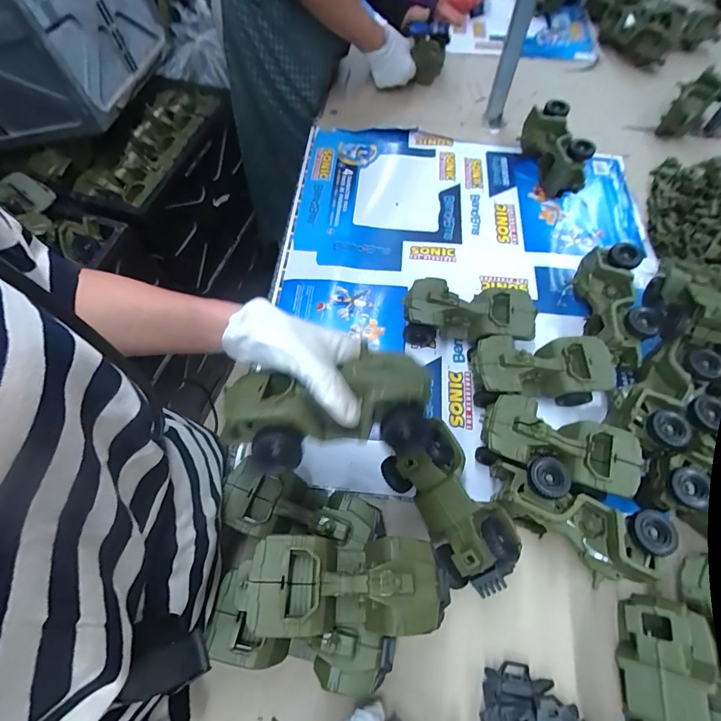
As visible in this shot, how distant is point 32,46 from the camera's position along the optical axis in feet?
2.072

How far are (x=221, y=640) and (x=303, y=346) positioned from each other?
295 millimetres

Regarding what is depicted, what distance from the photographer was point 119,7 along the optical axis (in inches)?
31.46

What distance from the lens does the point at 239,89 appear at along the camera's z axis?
0.818 metres

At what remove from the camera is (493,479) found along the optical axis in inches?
20.02

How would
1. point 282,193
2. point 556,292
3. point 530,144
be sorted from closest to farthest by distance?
point 556,292 < point 530,144 < point 282,193

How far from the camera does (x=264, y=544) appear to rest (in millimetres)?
361

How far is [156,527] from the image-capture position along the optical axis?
325 millimetres

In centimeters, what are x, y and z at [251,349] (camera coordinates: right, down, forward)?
(-9.6, -0.9, 34.5)

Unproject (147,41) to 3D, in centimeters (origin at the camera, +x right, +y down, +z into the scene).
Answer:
(-47.0, -70.5, 86.7)

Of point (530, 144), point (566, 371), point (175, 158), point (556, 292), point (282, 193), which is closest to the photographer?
point (566, 371)

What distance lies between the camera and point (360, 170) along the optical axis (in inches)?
29.40

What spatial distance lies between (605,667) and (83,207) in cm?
108.2

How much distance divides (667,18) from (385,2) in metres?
0.657

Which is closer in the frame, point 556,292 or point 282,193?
point 556,292

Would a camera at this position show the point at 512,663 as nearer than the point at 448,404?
Yes

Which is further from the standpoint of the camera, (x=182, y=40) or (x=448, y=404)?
(x=182, y=40)

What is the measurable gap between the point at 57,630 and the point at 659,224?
896mm

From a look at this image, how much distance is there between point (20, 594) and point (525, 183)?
0.870 meters

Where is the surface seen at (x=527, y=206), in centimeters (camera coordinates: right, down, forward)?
(30.5, -28.2, 71.8)

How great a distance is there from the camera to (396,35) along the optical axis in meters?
0.808

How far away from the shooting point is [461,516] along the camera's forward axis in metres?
0.425

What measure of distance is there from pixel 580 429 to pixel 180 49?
1.480 meters
